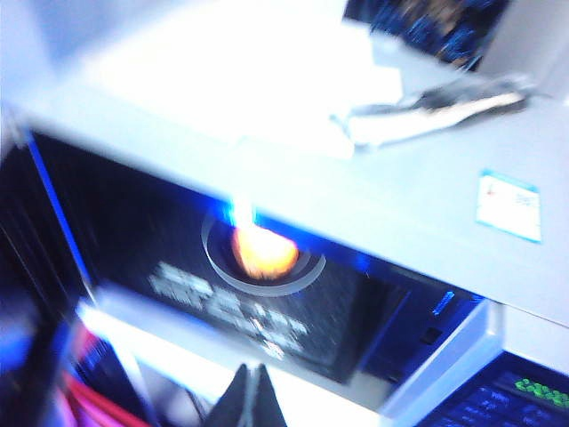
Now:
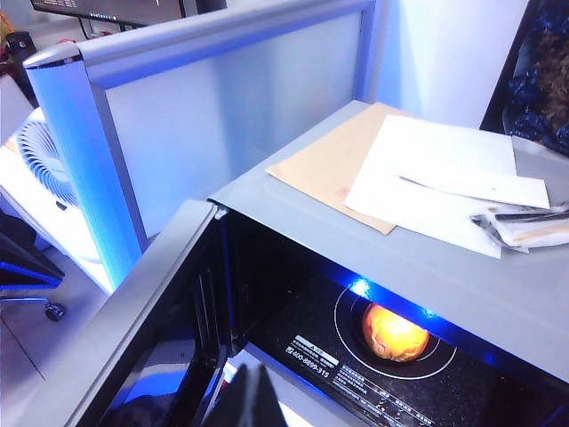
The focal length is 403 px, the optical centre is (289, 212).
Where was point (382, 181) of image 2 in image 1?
[230, 81]
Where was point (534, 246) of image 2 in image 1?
[389, 141]
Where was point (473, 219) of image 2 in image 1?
[330, 116]
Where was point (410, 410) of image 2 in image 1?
[286, 323]
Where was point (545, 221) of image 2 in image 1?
[399, 113]
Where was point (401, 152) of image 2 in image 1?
[252, 49]
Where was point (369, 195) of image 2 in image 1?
[215, 98]
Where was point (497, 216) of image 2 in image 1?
[353, 111]
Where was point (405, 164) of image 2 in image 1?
[256, 61]
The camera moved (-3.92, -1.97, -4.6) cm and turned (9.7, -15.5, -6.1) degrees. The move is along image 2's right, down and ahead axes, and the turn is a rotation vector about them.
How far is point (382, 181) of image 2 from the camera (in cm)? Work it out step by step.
Same point in image 1: (230, 81)
Lens distortion: small
Without the rotation = (230, 81) rotated by (-9.7, 15.5, 6.1) degrees = (350, 154)
Disparity in x = 350 − 382 = -32 px
Pixels from centre = 350 − 289 = 61 px
Depth = (focal length × move right − pixels from centre × move ahead) / disparity = (403 × (-3.92) − 61 × (-4.6)) / (-32) = (-1579.76 − (-280.6)) / (-32) = -1299.16 / (-32) = 40.6 cm
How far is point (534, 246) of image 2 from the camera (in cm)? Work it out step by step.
Same point in image 1: (389, 141)
Lens distortion: small
Without the rotation = (389, 141) rotated by (-9.7, 15.5, 6.1) degrees = (518, 224)
Disparity in y = 224 − 246 = -22 px
Pixels from centre = 224 − 212 = 12 px
Depth = (focal length × move down − pixels from centre × move ahead) / disparity = (403 × (-1.97) − 12 × (-4.6)) / (-22) = (-793.91 − (-55.2)) / (-22) = -738.71 / (-22) = 33.6 cm
